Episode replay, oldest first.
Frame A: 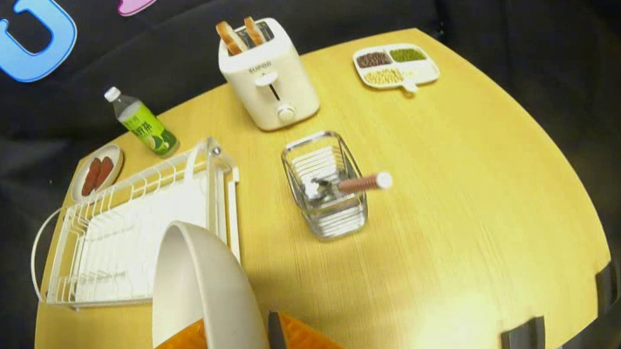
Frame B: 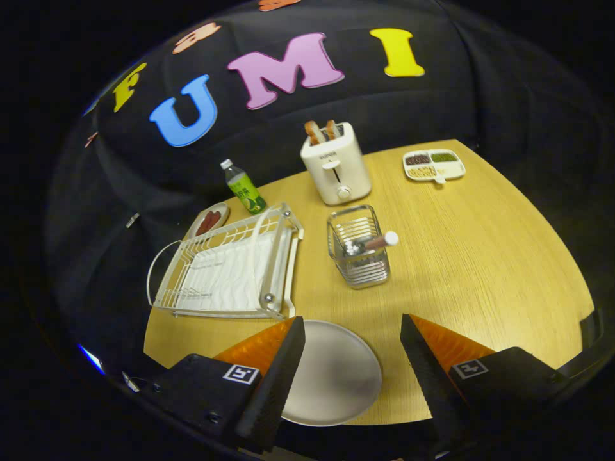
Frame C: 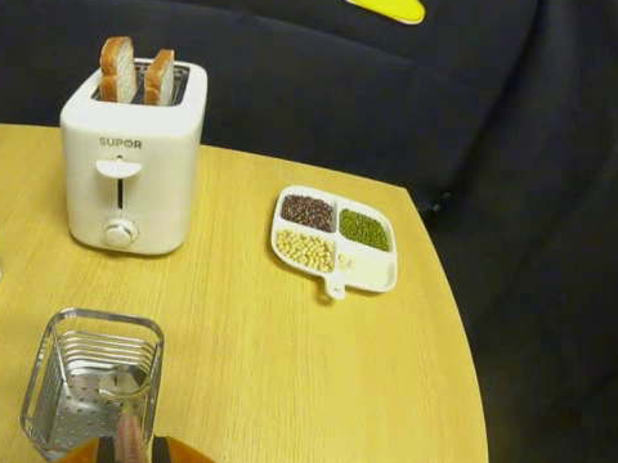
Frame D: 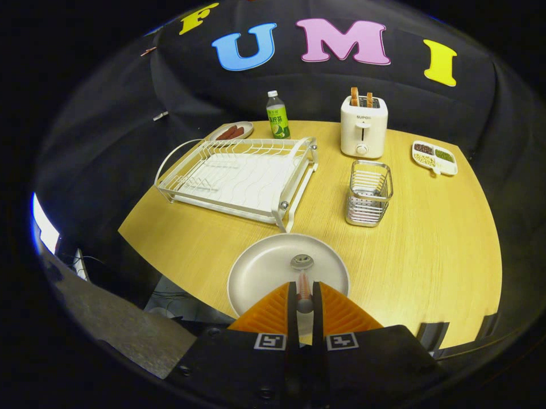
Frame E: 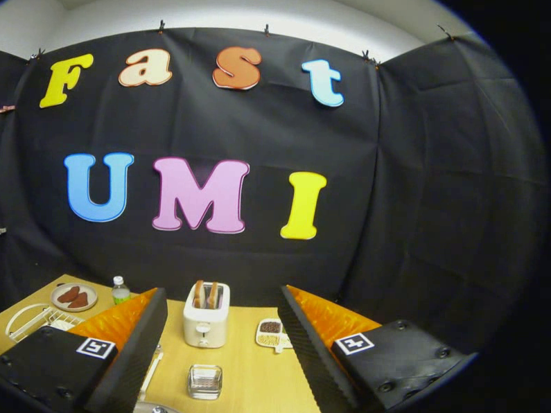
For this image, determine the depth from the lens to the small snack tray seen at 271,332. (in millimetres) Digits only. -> 615
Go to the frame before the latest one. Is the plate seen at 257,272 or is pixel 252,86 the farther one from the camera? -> pixel 252,86
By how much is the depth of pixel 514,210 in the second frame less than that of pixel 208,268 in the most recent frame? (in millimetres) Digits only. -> 561
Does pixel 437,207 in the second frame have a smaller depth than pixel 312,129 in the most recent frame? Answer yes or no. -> yes
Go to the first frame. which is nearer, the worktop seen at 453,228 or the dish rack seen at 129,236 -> worktop
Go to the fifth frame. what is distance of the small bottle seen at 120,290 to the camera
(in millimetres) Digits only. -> 500
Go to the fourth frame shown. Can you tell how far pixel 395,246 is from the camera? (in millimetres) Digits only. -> 262
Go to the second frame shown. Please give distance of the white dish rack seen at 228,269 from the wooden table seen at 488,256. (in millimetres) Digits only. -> 524
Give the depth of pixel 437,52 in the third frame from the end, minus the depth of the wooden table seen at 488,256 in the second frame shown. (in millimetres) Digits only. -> 442
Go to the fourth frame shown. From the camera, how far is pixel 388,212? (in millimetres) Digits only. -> 315
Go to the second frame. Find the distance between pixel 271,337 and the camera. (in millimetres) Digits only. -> 109
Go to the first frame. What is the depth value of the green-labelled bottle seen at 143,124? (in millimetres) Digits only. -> 469
